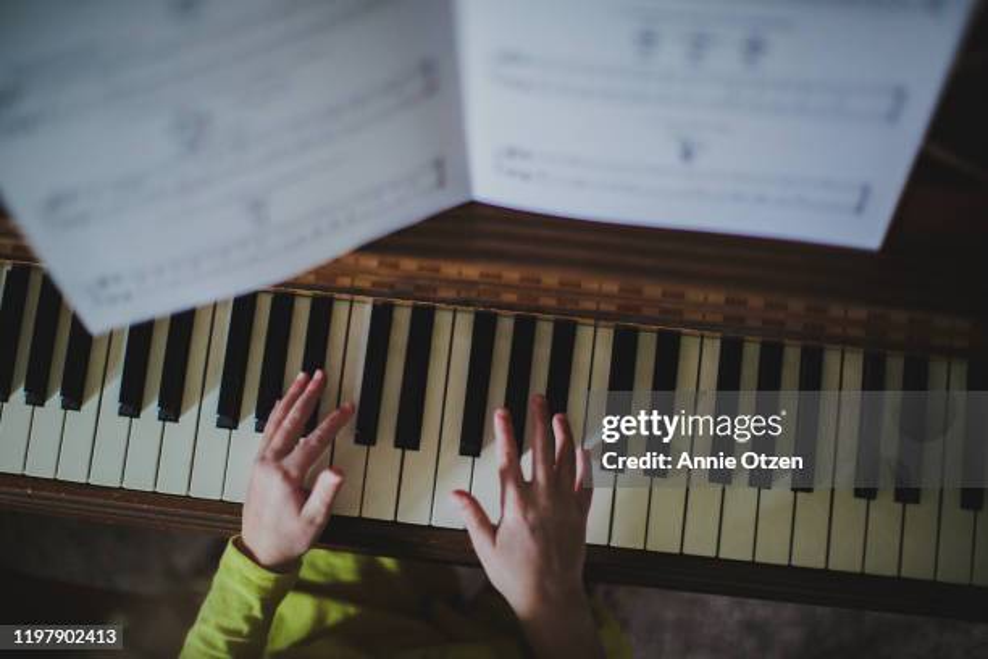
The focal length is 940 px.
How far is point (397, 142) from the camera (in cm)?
48.7
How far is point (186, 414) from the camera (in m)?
0.631
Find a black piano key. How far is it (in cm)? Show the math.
Pixel: (869, 427)
Opposite edges: (864, 498), (875, 352)
Apparent size = sqrt((875 - 864)**2 + (498 - 352)**2) = 146 px
Actual size ~ 9.4 cm
Depth = focal length * actual size / apparent size = 940 * 9.4 / 146 = 60.5 cm
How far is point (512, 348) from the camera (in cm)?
61.2
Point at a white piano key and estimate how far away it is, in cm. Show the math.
Pixel: (782, 480)
Opposite edges: (770, 562), (795, 346)
Apparent size = sqrt((795 - 770)**2 + (562 - 346)**2) = 217 px
Actual size ~ 14.2 cm
Depth = focal length * actual size / apparent size = 940 * 14.2 / 217 = 61.5 cm
